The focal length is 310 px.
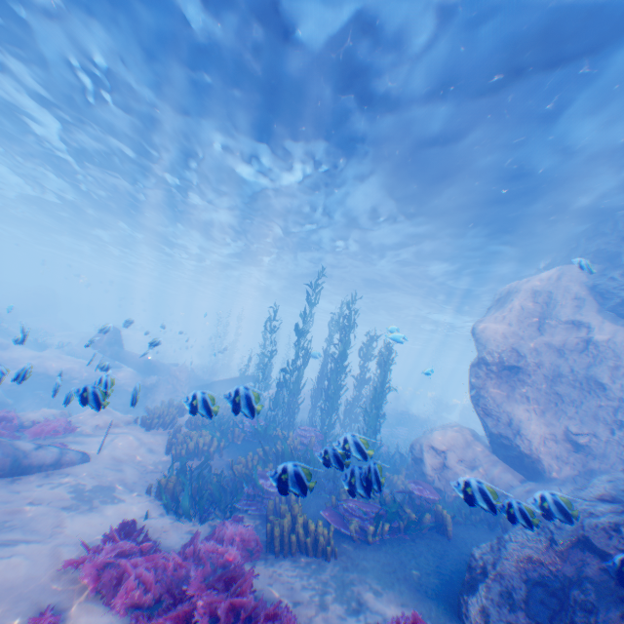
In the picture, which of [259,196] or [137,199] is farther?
[137,199]

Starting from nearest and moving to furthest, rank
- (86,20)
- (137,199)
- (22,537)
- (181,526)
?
(22,537) < (181,526) < (86,20) < (137,199)

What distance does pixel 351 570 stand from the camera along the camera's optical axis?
584 centimetres

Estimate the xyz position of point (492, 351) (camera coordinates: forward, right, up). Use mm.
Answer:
(11414, 6617, -1445)

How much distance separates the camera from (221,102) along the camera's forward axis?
38.2 feet

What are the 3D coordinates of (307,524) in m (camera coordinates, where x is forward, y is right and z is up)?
(6.67, -0.09, -4.53)

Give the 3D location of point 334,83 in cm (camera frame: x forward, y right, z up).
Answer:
(973, 71, 713)

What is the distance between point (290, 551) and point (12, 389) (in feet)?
66.2

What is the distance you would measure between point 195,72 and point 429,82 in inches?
302

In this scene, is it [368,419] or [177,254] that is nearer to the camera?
[368,419]

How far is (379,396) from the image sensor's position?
12.7 m

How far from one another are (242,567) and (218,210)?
2017 cm

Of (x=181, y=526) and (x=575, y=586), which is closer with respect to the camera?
(x=575, y=586)

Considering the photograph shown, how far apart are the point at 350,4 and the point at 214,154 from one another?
931 cm

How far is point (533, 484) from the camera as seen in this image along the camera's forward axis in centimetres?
871

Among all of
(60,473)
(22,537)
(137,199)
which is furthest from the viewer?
(137,199)

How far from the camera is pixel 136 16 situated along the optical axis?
917 centimetres

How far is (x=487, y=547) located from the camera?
5762mm

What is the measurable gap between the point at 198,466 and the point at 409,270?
19133 millimetres

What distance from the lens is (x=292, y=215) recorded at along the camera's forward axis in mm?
19203

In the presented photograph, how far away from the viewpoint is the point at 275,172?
1514 cm

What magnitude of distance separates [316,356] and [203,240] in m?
18.9

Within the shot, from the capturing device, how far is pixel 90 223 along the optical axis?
3206 centimetres
